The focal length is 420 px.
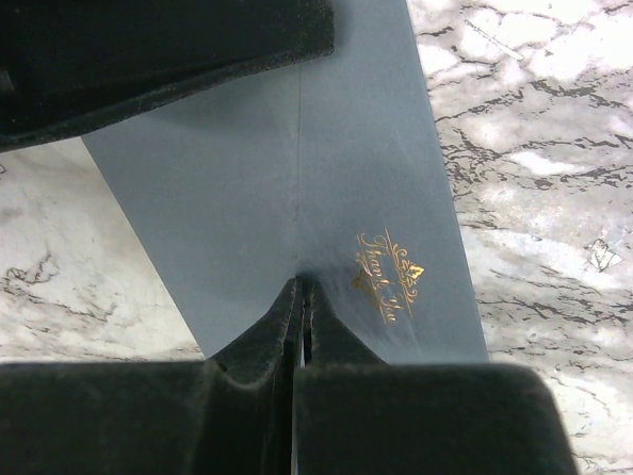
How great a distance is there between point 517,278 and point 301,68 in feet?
0.32

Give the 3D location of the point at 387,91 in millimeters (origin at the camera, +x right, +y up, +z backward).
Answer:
(20, 42, -118)

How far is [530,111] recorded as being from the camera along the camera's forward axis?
11.4 centimetres

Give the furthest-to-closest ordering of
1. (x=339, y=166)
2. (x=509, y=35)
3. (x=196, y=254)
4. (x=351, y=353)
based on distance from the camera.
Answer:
(x=196, y=254) > (x=339, y=166) > (x=509, y=35) > (x=351, y=353)

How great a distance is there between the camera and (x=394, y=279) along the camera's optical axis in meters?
0.15

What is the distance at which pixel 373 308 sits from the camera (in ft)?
0.50

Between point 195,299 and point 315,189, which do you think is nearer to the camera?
point 315,189

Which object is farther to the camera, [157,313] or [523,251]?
[157,313]

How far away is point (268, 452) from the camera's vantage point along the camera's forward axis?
0.06m

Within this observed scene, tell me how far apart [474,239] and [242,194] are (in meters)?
0.08

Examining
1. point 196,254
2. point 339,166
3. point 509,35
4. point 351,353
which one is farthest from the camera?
point 196,254

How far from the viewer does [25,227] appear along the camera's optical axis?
16.4 centimetres

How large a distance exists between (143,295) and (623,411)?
192mm

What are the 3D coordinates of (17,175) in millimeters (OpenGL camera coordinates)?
(-110, 23, -154)

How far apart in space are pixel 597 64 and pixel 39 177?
18.2 centimetres

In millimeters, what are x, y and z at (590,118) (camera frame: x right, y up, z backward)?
(76, 33, -112)

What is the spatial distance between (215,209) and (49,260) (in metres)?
0.08

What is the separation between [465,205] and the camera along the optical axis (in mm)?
129

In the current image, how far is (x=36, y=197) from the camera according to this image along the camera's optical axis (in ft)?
0.52

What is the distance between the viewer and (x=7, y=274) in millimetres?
178

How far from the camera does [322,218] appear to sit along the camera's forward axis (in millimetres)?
141

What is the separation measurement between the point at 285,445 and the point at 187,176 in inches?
3.94

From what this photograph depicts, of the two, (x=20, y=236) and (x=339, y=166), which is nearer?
(x=339, y=166)
